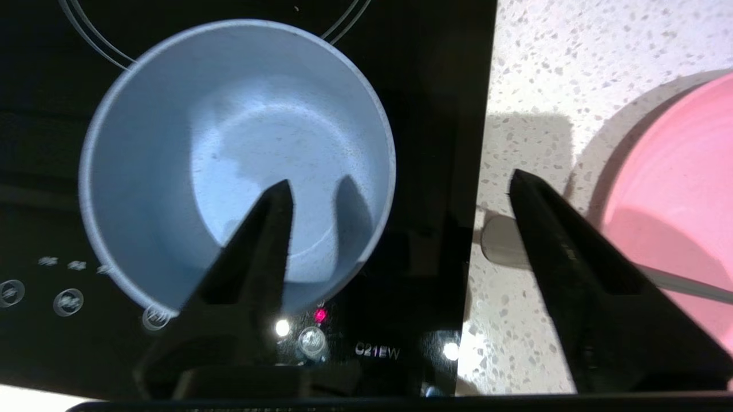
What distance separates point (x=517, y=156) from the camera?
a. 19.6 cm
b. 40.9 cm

a

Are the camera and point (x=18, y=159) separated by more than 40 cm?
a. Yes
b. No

b

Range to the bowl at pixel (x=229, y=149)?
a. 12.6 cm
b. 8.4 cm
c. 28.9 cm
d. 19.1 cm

d

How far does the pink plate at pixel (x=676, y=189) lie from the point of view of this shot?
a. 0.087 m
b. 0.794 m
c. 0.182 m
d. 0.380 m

c

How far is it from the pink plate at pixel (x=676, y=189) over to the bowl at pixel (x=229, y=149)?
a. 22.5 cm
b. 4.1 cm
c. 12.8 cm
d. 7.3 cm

a

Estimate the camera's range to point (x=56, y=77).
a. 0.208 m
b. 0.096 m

a

